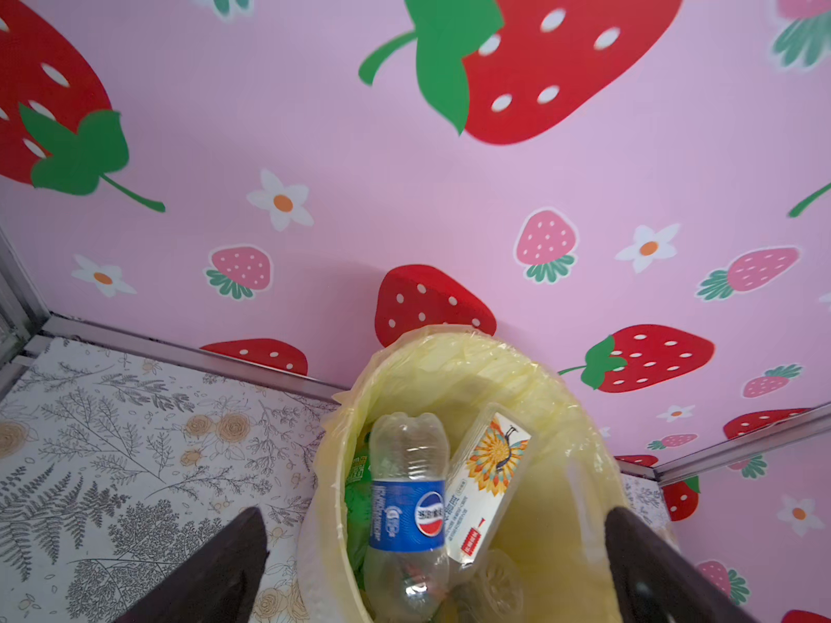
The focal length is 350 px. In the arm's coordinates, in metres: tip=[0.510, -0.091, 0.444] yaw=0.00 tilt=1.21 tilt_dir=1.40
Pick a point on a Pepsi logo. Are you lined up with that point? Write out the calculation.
Pepsi logo: at (430, 520)
Going straight down, the gripper lands at: (273, 622)
Offset right in the picture ≈ 0.067 m
Offset up in the picture ≈ 0.042 m
Picture right, in the arm's axes = (cos(yaw), sin(yaw)) = (cos(0.00), sin(0.00)) = (1.000, 0.000)
Picture up, in the arm's axes = (-sin(yaw), cos(yaw)) = (0.000, 1.000)
Move = offset right · picture right + offset up · picture up = 0.067 · (1.000, 0.000) + 0.042 · (0.000, 1.000) = (0.067, 0.042) m
New position = tip + move = (0.510, -0.091) + (0.067, 0.042) = (0.577, -0.049) m
Distance to move = √(0.067² + 0.042²) = 0.079 m
Lined up (within 0.02 m)? 0.079 ≥ 0.02, so no
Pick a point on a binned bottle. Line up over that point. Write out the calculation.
Binned bottle: at (407, 474)
Going straight down, the gripper lands at: (273, 622)
Offset right in the picture ≈ 0.046 m
Offset up in the picture ≈ 0.068 m
Picture right, in the arm's axes = (cos(yaw), sin(yaw)) = (cos(0.00), sin(0.00)) = (1.000, 0.000)
Picture up, in the arm's axes = (-sin(yaw), cos(yaw)) = (0.000, 1.000)
Move = offset right · picture right + offset up · picture up = 0.046 · (1.000, 0.000) + 0.068 · (0.000, 1.000) = (0.046, 0.068) m
New position = tip + move = (0.510, -0.091) + (0.046, 0.068) = (0.556, -0.023) m
Distance to move = √(0.046² + 0.068²) = 0.082 m
Lined up before the move (within 0.02 m)? 0.082 ≥ 0.02, so no
